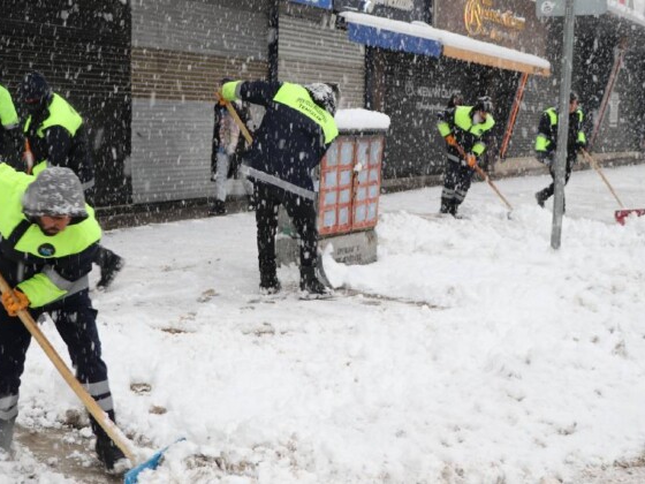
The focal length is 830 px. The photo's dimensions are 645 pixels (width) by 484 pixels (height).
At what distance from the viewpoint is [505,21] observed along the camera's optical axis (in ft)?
64.0

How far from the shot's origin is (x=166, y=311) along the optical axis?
5.88 m

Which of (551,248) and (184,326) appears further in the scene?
(551,248)

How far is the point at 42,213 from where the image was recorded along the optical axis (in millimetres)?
3056

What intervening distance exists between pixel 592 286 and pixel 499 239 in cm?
212

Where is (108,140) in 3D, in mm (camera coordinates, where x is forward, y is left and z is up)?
(10490, 2738, 1307)

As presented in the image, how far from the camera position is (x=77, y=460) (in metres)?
3.61

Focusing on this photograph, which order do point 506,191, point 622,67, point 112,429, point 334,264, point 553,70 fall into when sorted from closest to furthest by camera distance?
point 112,429 < point 334,264 < point 506,191 < point 553,70 < point 622,67

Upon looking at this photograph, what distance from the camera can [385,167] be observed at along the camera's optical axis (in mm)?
15885

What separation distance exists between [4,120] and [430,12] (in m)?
11.3

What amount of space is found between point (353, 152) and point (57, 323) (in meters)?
4.42

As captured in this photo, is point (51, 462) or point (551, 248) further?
point (551, 248)

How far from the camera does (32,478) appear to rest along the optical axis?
3.43 meters

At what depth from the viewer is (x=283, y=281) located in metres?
6.91

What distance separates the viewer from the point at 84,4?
32.7ft

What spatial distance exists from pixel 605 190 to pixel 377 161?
30.0ft

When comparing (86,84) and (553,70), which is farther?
(553,70)

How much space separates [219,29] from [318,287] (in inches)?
265

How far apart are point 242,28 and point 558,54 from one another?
13257mm

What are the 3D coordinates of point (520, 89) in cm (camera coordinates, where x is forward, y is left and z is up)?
(1994, -472, 365)

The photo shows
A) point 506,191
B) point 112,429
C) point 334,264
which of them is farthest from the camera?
point 506,191

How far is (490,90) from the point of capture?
19.6m

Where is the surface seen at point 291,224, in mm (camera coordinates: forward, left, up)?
(7003, 260, 152)
